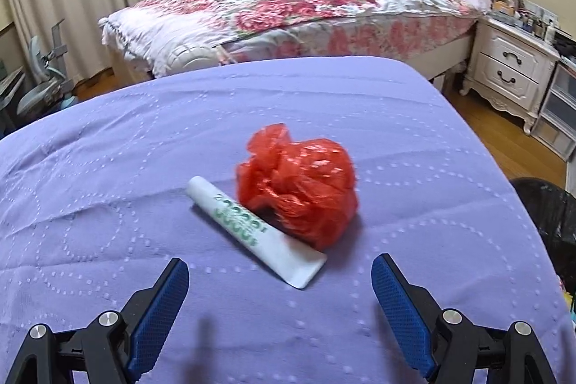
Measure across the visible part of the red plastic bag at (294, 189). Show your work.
Real size ≈ 4.7 cm
Edge pixels: (278, 218), (324, 139)
Size in the image = √((324 - 278)² + (218 - 139)²) = 91 px
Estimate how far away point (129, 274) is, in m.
0.143
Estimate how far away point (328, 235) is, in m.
0.135
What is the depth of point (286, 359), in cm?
10.9
